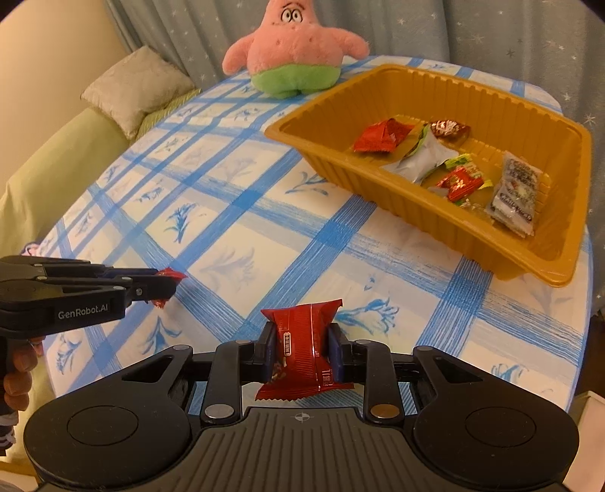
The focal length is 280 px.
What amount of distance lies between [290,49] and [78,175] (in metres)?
1.209

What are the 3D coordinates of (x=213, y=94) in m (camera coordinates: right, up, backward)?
(-0.224, 0.424, -0.603)

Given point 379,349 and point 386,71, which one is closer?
point 379,349

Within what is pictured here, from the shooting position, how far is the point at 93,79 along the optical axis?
1004 mm

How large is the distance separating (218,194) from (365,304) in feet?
0.724

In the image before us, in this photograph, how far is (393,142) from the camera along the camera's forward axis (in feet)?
0.860

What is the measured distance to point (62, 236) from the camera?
1.343 feet

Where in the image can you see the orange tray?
[325, 168]

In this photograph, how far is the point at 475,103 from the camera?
0.236 meters

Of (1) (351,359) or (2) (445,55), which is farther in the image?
(2) (445,55)

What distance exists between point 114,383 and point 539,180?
13.53 inches

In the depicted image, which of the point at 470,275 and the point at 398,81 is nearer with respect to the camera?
the point at 470,275

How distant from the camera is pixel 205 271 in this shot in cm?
25.3

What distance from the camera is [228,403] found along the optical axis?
60mm

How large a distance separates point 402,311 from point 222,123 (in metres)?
0.444

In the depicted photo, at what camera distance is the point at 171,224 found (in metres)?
0.313

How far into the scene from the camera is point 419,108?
0.973 ft

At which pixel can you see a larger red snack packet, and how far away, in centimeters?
(304,352), 12.6 centimeters

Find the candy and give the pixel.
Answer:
(168, 273)

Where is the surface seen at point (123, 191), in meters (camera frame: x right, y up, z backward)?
(-0.312, 0.123, -0.416)
